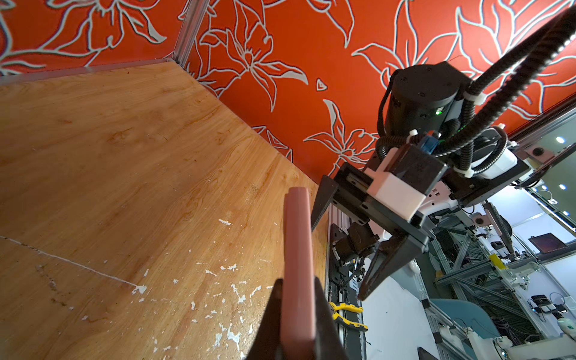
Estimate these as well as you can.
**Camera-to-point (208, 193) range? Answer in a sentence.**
The photo places point (208, 193) at a depth of 45.7 centimeters.

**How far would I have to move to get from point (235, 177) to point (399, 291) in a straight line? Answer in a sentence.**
Between point (235, 177) and point (399, 291), the distance is 69.5 centimeters.

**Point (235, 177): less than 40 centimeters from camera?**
No

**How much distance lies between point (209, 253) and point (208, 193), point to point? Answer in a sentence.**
The estimated distance from point (208, 193) to point (209, 253) is 13.0 centimeters.

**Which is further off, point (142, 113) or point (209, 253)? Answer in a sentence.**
Comparing how far point (142, 113) and point (209, 253) are from the camera, the farther is point (142, 113).

